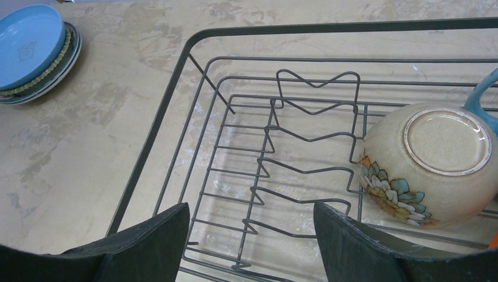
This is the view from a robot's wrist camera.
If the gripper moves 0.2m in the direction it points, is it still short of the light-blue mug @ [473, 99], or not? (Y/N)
N
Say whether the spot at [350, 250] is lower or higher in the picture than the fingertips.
In the picture, the spot at [350, 250] appears lower than the fingertips.
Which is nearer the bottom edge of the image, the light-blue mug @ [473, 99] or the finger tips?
The finger tips are closer to the bottom edge than the light-blue mug @ [473, 99].
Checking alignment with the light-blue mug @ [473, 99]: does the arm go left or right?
It's right for the light-blue mug @ [473, 99].
